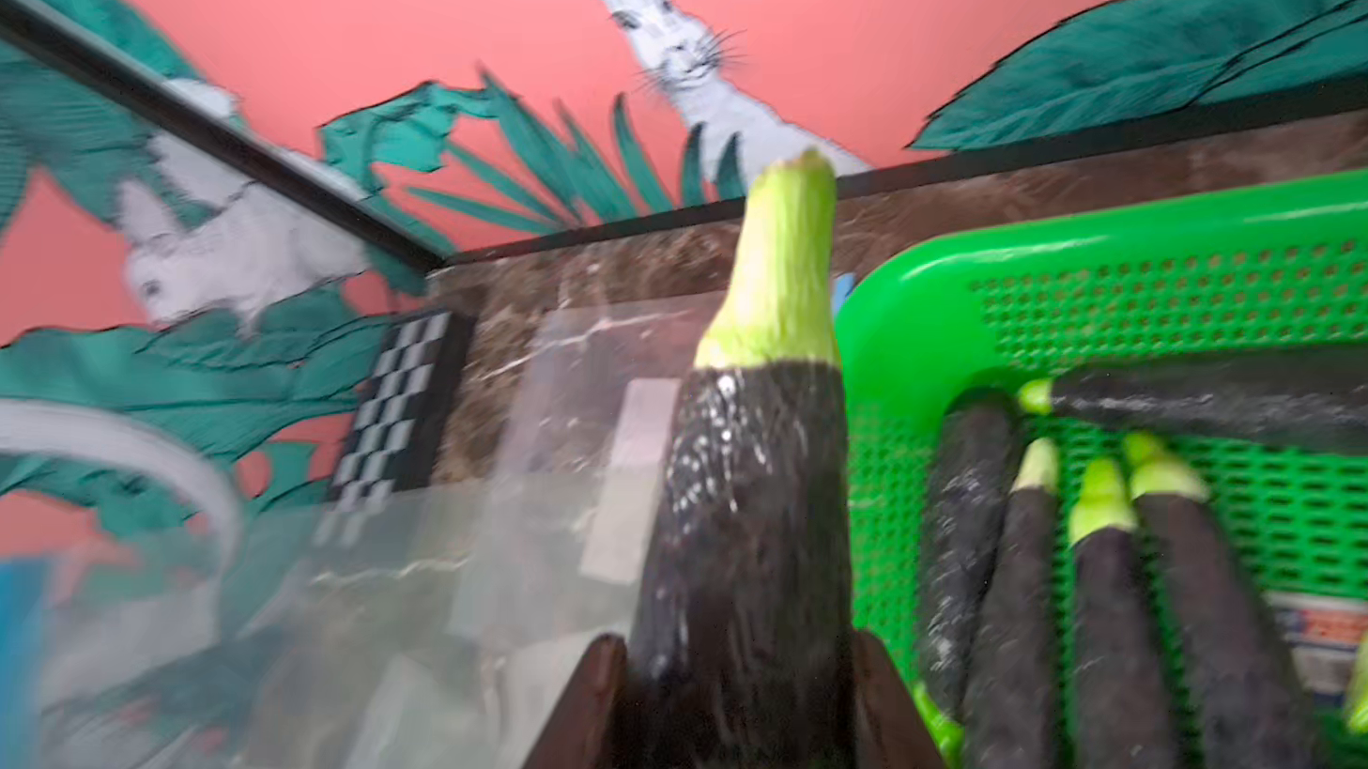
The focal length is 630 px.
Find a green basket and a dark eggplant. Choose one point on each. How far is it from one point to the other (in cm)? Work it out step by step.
Green basket: at (1324, 241), depth ≈ 21.9 cm
Dark eggplant: at (1010, 695), depth ≈ 25.4 cm
Gap across the image ≈ 19.2 cm
Depth gap = 25.4 - 21.9 = 3.5 cm
Straight-line distance = sqrt(gap across the image^2 + depth gap^2) = sqrt(19.2^2 + 3.5^2) = 19.5 cm
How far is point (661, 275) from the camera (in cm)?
54.5
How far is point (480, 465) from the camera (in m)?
0.579
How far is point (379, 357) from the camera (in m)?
0.700
